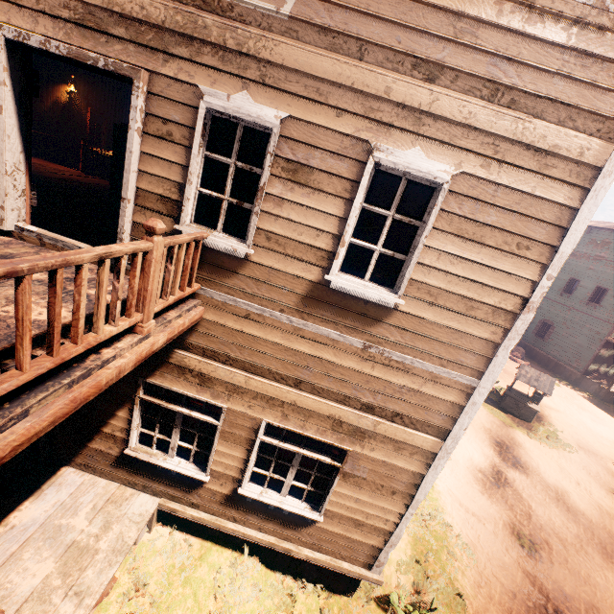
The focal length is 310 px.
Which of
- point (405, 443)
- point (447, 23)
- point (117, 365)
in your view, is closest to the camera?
point (117, 365)

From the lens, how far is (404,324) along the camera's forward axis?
398 cm

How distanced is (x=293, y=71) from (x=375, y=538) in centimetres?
681

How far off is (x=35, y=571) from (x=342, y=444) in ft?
14.6

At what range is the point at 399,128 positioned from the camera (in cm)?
334

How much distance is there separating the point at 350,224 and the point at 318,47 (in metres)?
1.84

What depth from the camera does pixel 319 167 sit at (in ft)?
11.6

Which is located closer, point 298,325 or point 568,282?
point 298,325

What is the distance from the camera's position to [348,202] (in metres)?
3.63

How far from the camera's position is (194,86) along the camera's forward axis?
3.46m

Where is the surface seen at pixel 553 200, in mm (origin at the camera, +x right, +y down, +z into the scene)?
(2696, -1172, 3363)

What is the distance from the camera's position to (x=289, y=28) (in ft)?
10.5

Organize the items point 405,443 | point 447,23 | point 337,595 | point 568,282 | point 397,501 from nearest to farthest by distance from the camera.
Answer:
point 447,23
point 405,443
point 397,501
point 337,595
point 568,282

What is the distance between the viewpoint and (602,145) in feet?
10.4

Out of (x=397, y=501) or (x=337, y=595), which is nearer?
(x=397, y=501)

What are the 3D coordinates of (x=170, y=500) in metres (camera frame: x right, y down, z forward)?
(-2.42, 3.42, 5.44)

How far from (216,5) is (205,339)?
3.84 metres

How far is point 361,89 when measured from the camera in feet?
10.7

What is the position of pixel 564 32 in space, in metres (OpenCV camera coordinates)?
(2.47, -2.64, 2.95)

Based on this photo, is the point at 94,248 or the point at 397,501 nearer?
the point at 94,248

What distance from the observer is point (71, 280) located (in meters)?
3.62

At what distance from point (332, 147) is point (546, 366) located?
29379mm

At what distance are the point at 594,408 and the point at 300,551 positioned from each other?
23.0 meters
